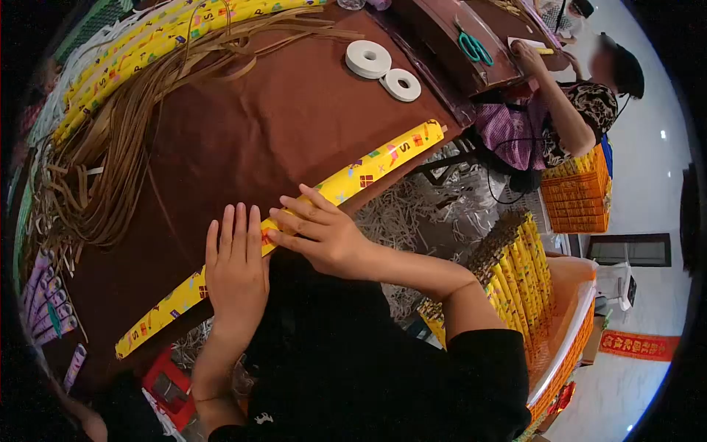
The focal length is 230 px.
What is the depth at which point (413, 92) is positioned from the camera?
0.353 meters

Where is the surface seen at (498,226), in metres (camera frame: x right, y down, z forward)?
(0.621, 0.020, 0.821)

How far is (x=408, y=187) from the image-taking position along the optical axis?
1192 millimetres

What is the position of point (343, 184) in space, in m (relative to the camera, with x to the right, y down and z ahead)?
(-0.013, -0.049, 0.294)

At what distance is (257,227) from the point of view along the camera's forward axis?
0.254 metres

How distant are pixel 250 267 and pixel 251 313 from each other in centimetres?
5.6

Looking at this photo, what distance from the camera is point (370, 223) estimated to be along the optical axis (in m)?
1.117

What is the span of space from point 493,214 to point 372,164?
149.1 centimetres

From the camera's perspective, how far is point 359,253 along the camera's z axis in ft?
0.869

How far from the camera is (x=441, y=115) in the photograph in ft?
1.221

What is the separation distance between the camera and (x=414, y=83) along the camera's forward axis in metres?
0.354

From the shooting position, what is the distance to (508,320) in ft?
2.033

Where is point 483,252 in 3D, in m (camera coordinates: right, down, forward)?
(0.496, 0.117, 0.753)

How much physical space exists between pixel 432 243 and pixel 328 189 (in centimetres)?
106.3

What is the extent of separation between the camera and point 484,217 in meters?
1.401
